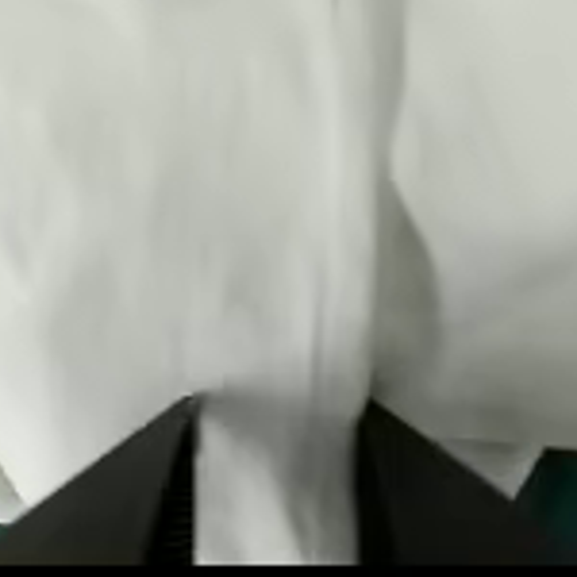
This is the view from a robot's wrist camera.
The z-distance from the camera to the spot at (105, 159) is 17.6 cm.
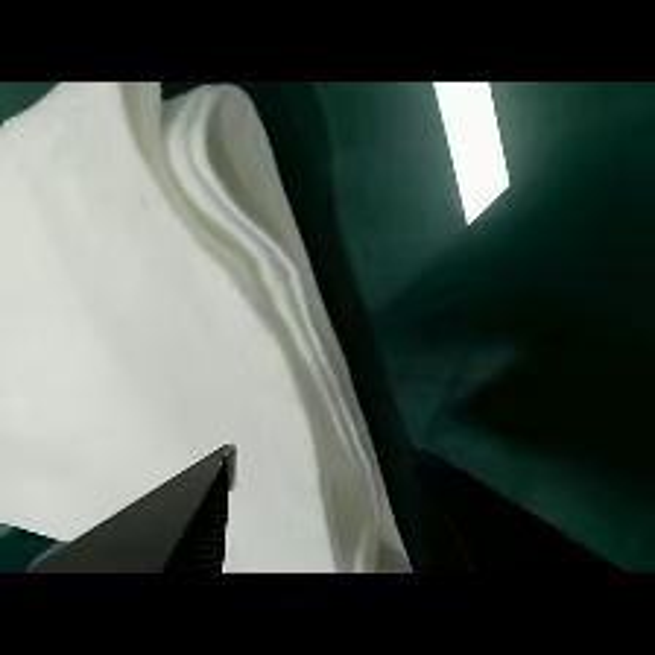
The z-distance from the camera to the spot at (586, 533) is 14.9 cm.
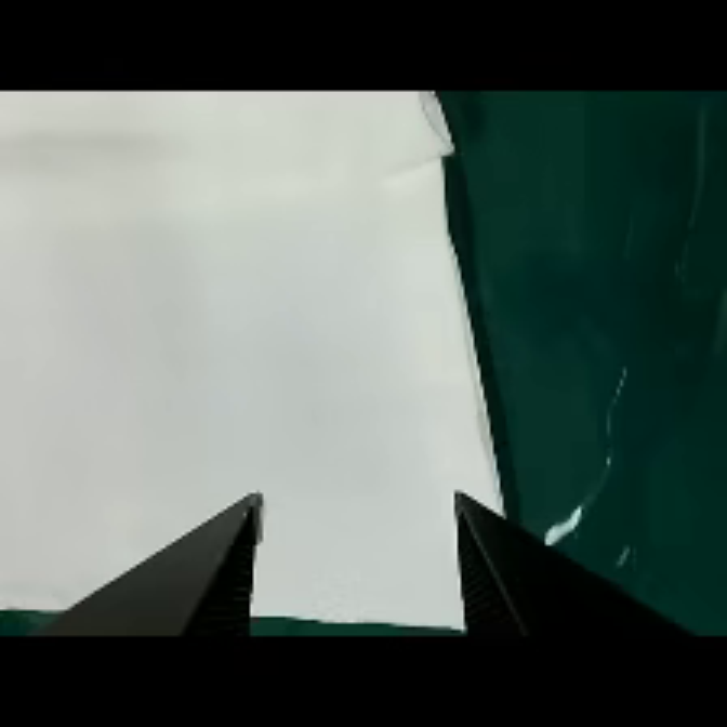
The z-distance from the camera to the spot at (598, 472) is 26.2 cm.
